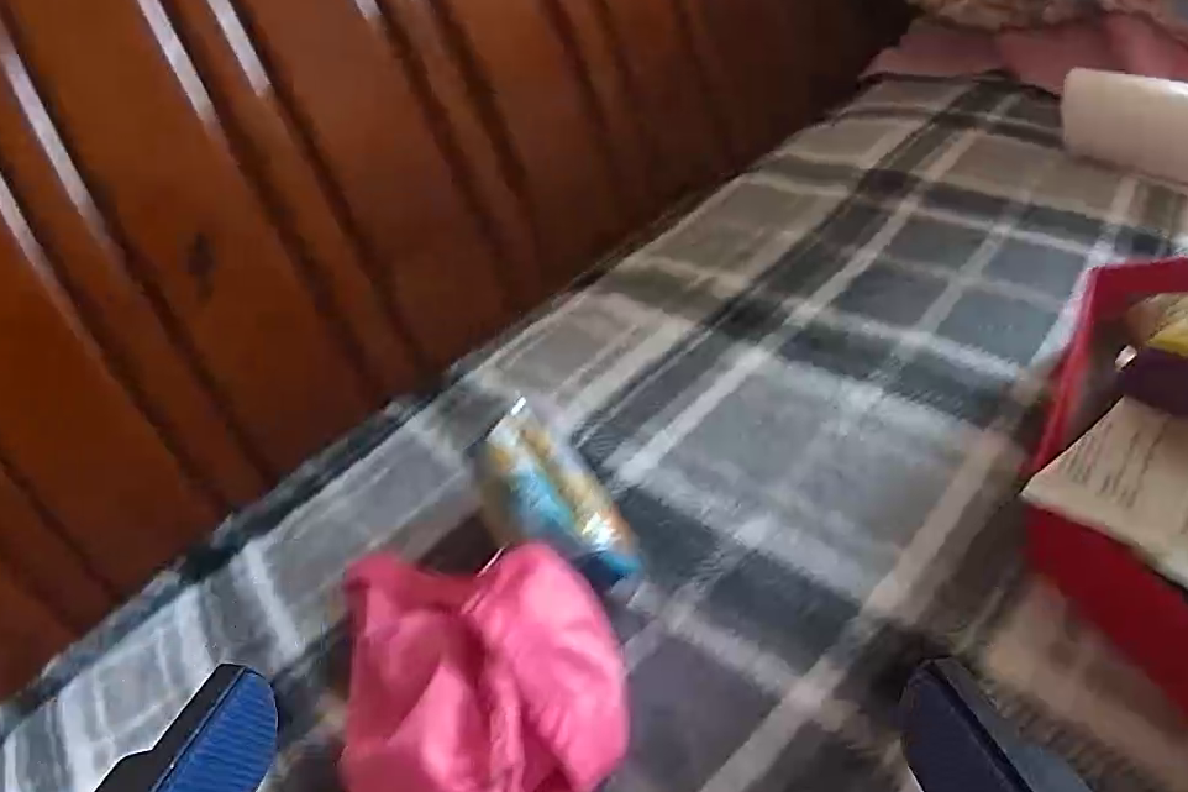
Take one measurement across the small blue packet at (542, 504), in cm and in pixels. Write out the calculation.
Actual size ≈ 5.2 cm
Edge pixels: (499, 544), (587, 465)
Size in pixels = √((587 - 499)² + (544 - 465)²) = 118 px
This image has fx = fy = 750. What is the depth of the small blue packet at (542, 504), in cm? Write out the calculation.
Depth = focal length · actual size / size in pixels = 750 · 5.2 / 118 = 33.1 cm
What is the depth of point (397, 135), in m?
0.414
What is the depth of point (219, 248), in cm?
36.4
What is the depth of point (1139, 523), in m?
0.187
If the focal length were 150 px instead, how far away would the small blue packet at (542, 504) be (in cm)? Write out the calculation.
Depth = focal length · actual size / size in pixels = 150 · 5.2 / 118 = 6.6 cm
